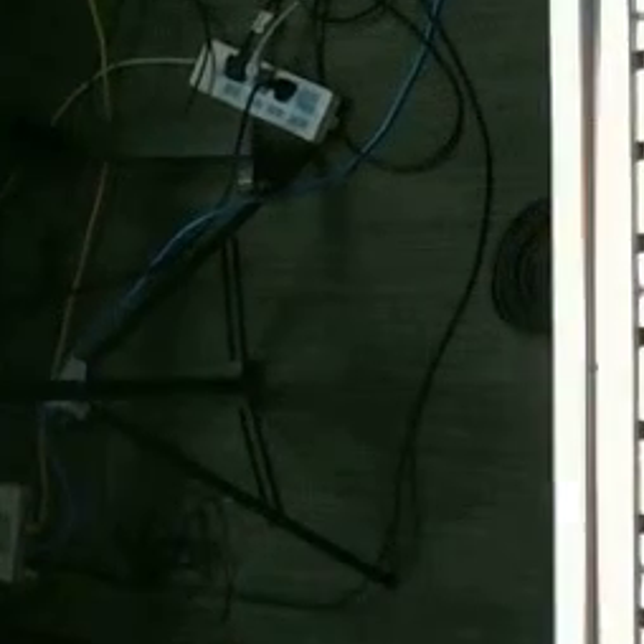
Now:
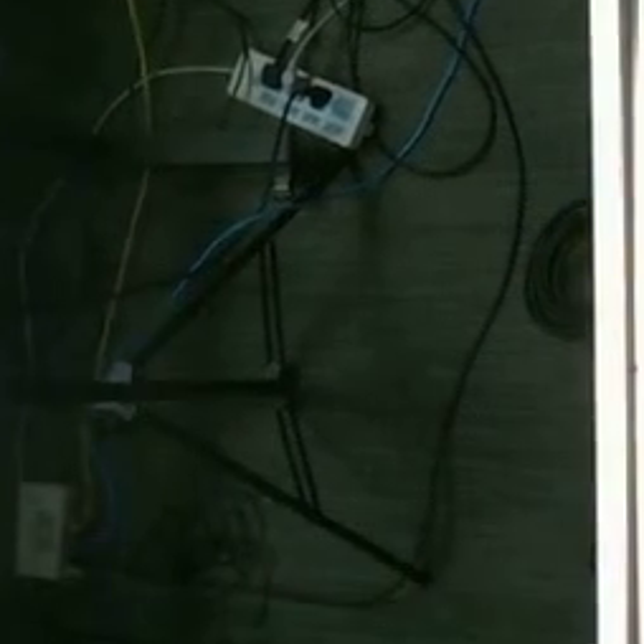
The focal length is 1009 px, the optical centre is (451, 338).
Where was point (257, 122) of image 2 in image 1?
[220, 115]
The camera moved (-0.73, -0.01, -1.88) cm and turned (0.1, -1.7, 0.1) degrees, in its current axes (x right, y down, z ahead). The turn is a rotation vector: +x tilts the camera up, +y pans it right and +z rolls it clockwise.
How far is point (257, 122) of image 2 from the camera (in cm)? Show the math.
In image 1: (220, 115)
Lens distortion: small
With the camera's turn undone = (220, 115) rotated by (-0.1, 1.7, -0.1) degrees = (251, 119)
Shift in x = 251 − 257 = -6 px, too small to triangulate
Estimated depth ≈ 140.9 cm
